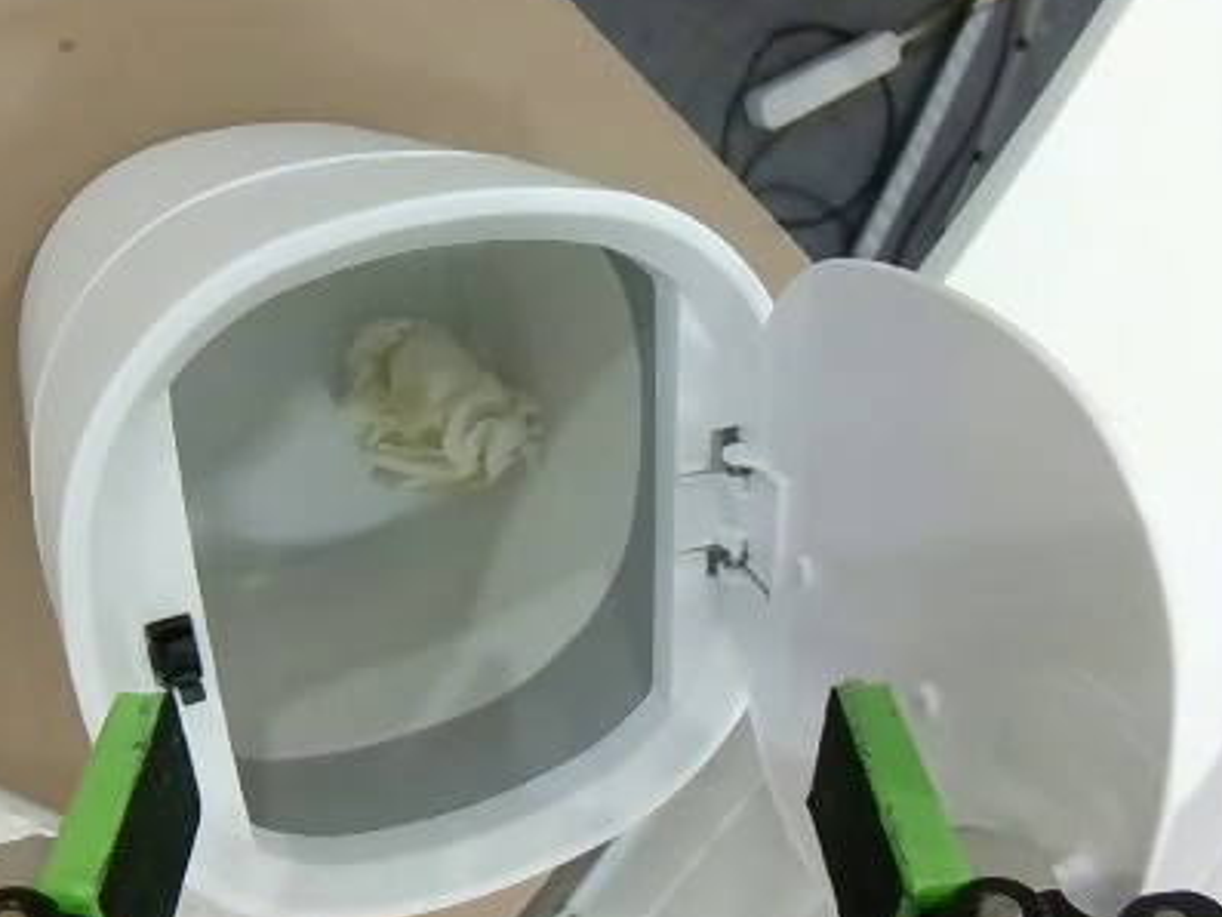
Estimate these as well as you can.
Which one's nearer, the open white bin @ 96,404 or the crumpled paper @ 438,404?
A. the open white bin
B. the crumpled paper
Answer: A
